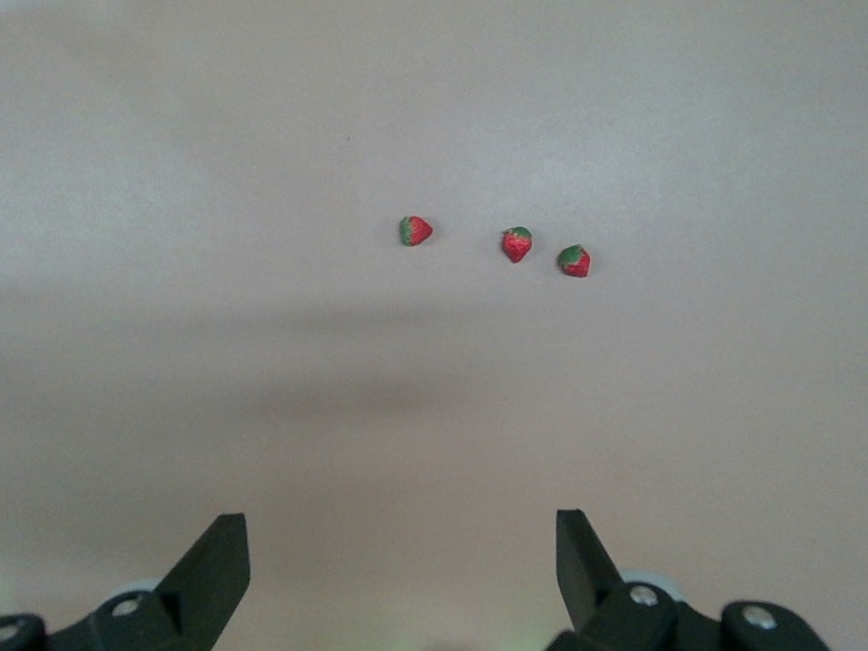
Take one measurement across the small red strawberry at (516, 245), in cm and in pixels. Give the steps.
Real size ≈ 3.9 cm
Edges: (516, 227), (516, 262)
Apparent size = 262 − 227 = 35 px
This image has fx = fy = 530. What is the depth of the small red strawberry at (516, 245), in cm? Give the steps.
Depth = focal length × real size / apparent size = 530 × 3.9 / 35 = 59.1 cm
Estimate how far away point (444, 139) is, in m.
0.578
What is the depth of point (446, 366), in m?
0.624
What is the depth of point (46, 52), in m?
0.593
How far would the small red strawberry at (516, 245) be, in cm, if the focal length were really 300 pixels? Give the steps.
Depth = focal length × real size / apparent size = 300 × 3.9 / 35 = 33.4 cm
